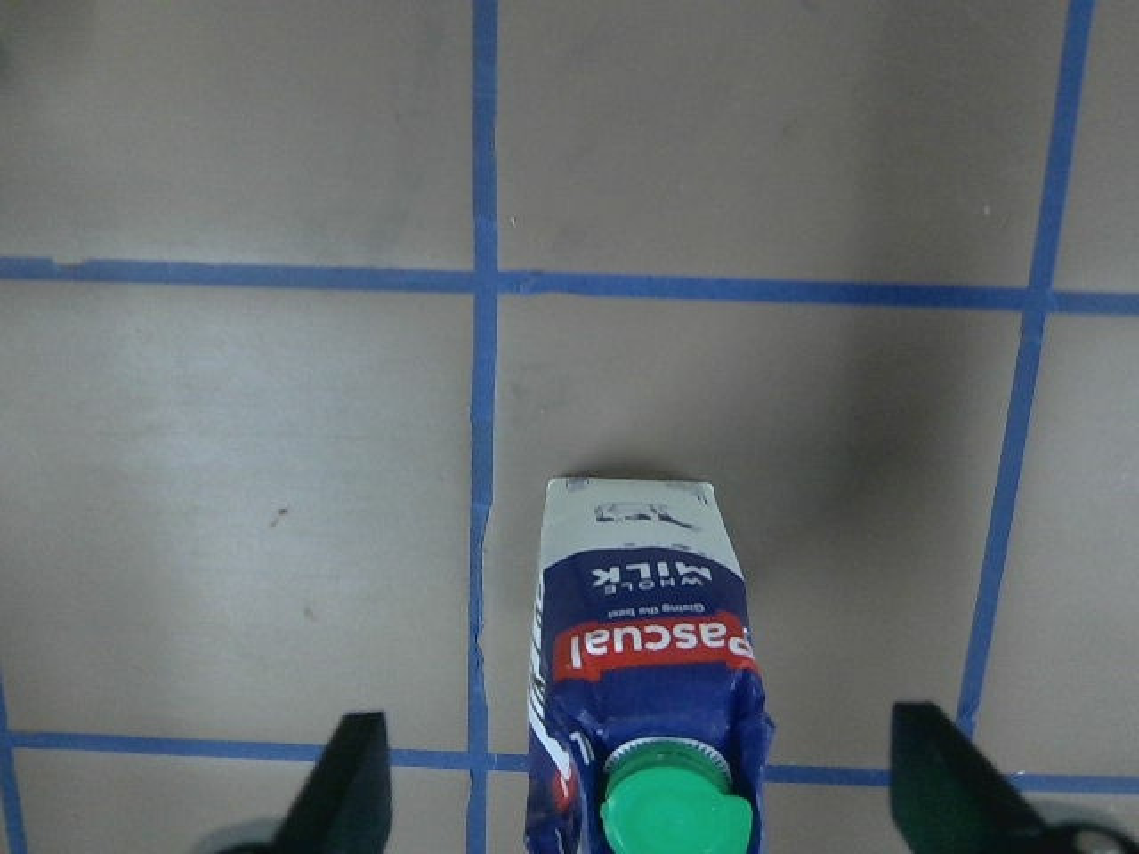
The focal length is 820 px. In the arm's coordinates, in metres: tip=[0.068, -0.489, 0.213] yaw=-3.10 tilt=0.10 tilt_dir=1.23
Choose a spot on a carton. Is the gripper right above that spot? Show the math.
Carton: pixel (645, 652)
Going straight down, the gripper lands at: (624, 560)
Offset right in the picture ≈ 0.005 m
Offset up in the picture ≈ -0.010 m
Picture right, in the arm's axes = (cos(yaw), sin(yaw)) = (cos(-3.10), sin(-3.10)) = (-0.999, -0.042)
Picture up, in the arm's axes = (-sin(yaw), cos(yaw)) = (0.042, -0.999)
Move = offset right × picture right + offset up × picture up = 0.005 × (-0.999, -0.042) + (-0.010) × (0.042, -0.999) = (-0.005, 0.010) m
Goal = tip + move = (0.068, -0.489) + (-0.005, 0.010) = (0.063, -0.479) m
Distance to move = √((-0.005)² + 0.010²) = 0.011 m
Lined up (within 0.02 m)? 0.011 < 0.02, so yes
